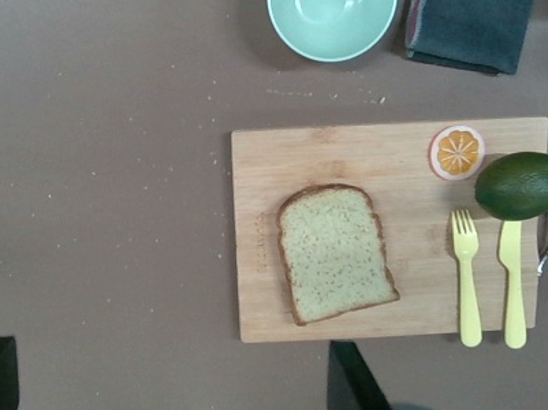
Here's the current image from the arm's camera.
Is the slice located right or left of the gripper in the camera view?
right
For horizontal centring in the photo, must the cutting board at (380, 159) travel left or right?
left
is the cutting board at (380, 159) down or up from the slice in the frame
up
do the fingertips undershoot the cutting board at (380, 159) when the gripper goes 17 cm forward? (yes/no)
Yes.
If we drive the gripper forward 70 cm, do the fingertips stop short of the point where they'd be even with the slice? (yes/no)
No.
